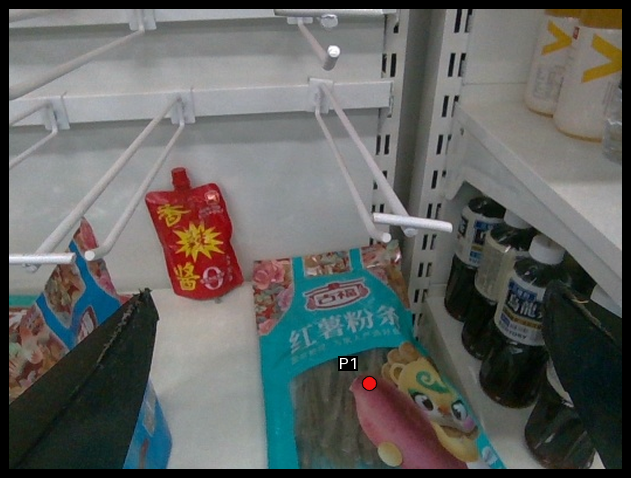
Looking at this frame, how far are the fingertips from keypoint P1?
374 mm
